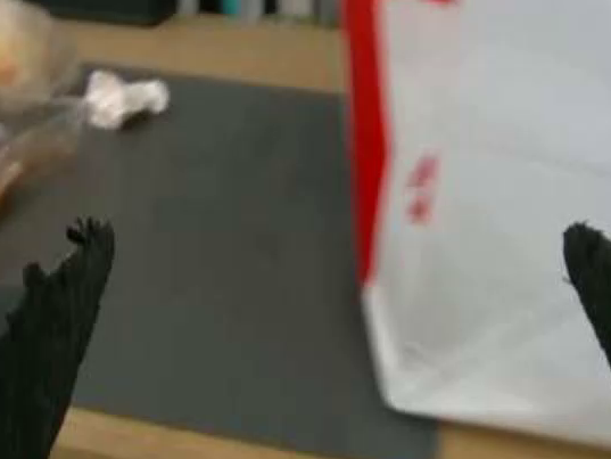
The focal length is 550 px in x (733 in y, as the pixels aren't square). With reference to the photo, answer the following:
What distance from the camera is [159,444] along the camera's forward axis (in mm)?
237

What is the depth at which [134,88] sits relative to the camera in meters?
0.49

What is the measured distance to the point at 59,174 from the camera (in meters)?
0.41

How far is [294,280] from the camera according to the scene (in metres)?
0.34

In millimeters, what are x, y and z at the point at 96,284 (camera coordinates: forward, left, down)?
(110, 42, 8)

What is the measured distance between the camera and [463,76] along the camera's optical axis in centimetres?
20.1

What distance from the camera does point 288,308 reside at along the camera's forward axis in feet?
1.05

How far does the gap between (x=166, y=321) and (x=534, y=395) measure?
185mm

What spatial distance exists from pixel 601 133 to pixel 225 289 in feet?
0.68

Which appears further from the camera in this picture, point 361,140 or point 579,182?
point 361,140

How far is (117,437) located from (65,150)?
22.6 centimetres

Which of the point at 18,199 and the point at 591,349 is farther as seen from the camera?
the point at 18,199

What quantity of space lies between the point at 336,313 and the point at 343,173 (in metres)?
0.15

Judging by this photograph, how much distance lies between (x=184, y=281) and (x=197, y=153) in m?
0.15

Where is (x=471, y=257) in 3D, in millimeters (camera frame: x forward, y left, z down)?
(218, -65, 9)

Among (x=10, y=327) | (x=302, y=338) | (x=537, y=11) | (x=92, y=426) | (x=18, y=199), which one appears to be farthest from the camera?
(x=18, y=199)

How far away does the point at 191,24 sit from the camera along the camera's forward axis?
0.77m

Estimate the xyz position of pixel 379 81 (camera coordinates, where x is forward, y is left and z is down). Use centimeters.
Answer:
(23.2, -3.1, -4.6)

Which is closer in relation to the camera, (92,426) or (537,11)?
(537,11)

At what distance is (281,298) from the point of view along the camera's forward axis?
326mm

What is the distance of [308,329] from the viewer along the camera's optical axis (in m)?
0.31

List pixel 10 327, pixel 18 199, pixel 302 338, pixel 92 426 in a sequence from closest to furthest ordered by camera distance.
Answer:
1. pixel 10 327
2. pixel 92 426
3. pixel 302 338
4. pixel 18 199

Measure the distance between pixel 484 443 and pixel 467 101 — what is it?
11.6cm
